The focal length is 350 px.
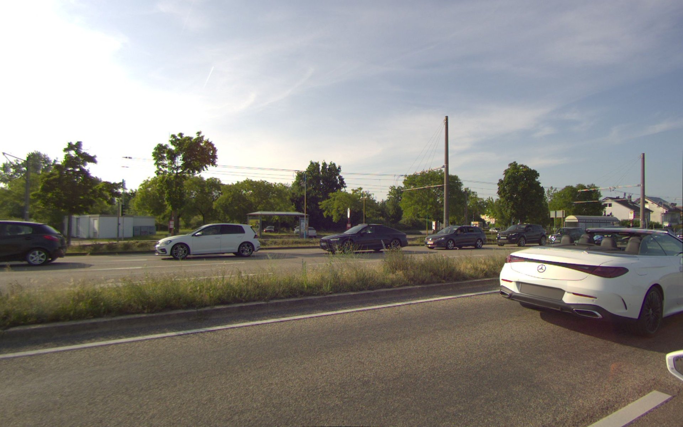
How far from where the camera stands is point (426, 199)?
163 ft

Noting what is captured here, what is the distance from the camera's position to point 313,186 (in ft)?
256

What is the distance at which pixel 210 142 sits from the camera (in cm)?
2070

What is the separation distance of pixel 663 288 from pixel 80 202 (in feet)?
88.9

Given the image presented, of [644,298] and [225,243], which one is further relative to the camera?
[225,243]

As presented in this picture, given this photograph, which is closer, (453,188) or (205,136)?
(205,136)

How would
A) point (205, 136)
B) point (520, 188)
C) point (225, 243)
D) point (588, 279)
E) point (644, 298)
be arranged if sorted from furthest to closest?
point (520, 188)
point (205, 136)
point (225, 243)
point (644, 298)
point (588, 279)

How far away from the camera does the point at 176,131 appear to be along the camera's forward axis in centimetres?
2016

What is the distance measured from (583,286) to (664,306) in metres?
2.31

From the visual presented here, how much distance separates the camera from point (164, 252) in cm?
1379

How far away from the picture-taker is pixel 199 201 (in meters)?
50.3

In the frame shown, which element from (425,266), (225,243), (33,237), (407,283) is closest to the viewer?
(407,283)

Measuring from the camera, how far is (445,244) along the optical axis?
69.0 feet

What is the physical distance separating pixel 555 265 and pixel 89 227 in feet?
167

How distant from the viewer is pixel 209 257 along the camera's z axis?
14336mm

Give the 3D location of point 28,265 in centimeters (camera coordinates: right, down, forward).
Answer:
(-953, 143, 1058)

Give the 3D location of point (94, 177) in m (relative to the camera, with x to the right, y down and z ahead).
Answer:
(-15.35, -2.31, 21.51)

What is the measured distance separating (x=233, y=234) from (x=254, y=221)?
22.7m

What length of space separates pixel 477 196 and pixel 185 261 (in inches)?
2131

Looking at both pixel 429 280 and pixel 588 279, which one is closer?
pixel 588 279

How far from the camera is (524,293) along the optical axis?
13.1 feet

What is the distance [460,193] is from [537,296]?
51487 millimetres

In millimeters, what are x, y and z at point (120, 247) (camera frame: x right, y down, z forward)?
(-12070, 1616, 18868)
